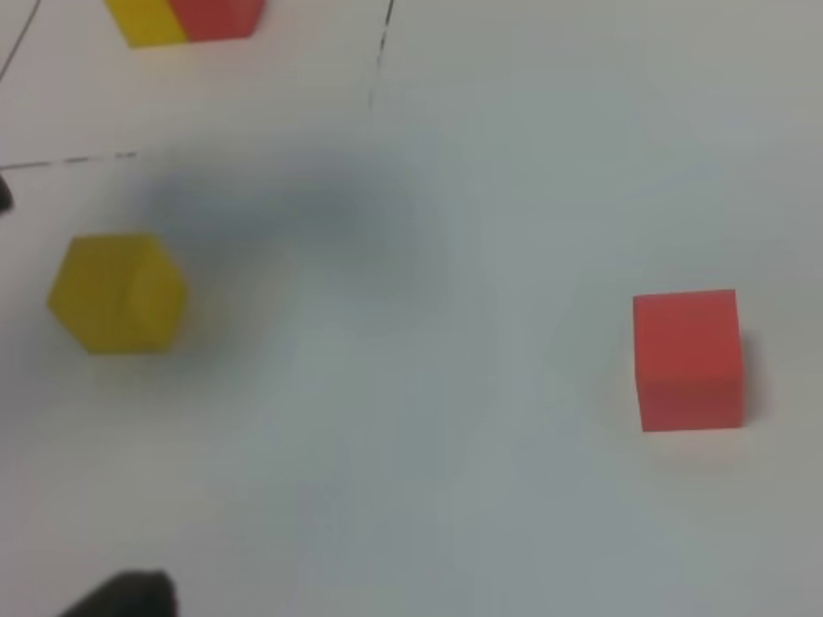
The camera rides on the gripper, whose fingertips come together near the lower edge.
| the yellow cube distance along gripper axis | 277 mm |
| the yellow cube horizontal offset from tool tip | 157 mm to the left |
